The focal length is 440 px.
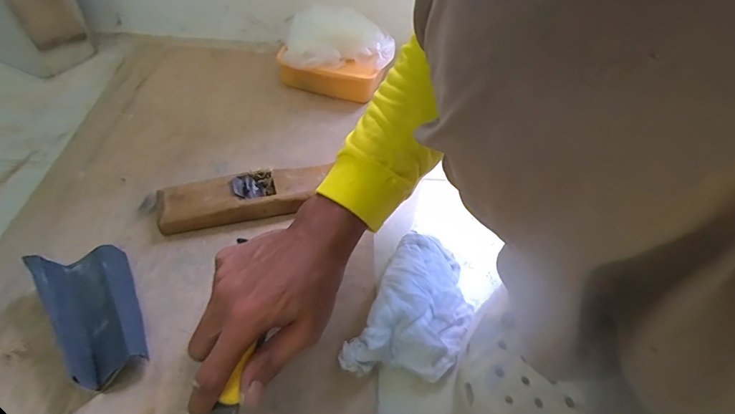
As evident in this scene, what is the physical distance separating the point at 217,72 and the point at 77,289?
0.404 meters

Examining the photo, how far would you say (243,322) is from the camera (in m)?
0.316

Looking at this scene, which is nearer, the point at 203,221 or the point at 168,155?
the point at 203,221

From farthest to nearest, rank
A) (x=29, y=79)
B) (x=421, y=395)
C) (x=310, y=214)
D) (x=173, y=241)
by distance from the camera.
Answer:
1. (x=29, y=79)
2. (x=173, y=241)
3. (x=421, y=395)
4. (x=310, y=214)

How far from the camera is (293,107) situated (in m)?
0.654

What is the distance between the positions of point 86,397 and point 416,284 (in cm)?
30.0

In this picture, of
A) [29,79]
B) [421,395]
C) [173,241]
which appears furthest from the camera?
[29,79]

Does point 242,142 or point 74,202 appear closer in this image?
point 74,202

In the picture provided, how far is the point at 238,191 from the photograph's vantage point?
50.2cm

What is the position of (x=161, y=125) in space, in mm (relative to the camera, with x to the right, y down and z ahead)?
(-277, -109, 597)

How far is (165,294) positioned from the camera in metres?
0.438

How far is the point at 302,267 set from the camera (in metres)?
0.343

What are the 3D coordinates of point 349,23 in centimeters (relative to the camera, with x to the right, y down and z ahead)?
(-2.7, -27.8, 67.2)

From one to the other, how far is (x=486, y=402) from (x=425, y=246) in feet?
0.552

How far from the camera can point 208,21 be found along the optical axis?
73.8cm

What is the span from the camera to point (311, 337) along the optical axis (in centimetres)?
33.9

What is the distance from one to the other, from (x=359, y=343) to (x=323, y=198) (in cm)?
13.4

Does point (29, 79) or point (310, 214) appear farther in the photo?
point (29, 79)

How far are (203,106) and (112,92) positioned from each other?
0.131 metres

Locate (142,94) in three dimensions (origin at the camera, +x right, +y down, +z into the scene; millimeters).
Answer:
(-321, -160, 635)

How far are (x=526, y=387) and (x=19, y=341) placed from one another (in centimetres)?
44.4

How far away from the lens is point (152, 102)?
62.3cm

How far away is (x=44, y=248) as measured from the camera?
0.458 metres
